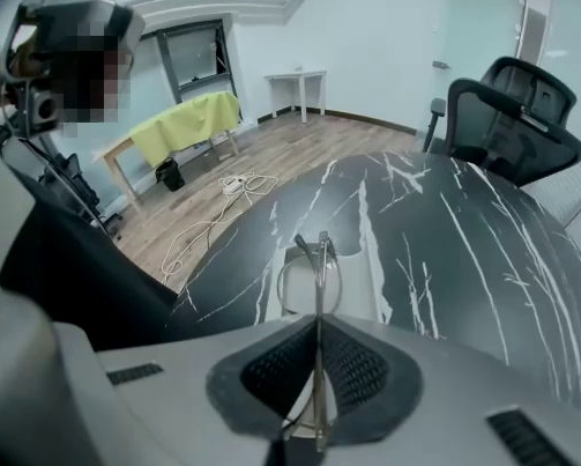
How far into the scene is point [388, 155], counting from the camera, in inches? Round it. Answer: 12 in
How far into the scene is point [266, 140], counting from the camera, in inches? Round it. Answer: 85 in
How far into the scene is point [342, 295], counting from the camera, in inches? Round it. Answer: 6 in
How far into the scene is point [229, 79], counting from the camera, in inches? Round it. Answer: 86 in
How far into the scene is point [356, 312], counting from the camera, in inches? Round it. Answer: 6 in
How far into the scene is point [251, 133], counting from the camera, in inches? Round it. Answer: 95 in
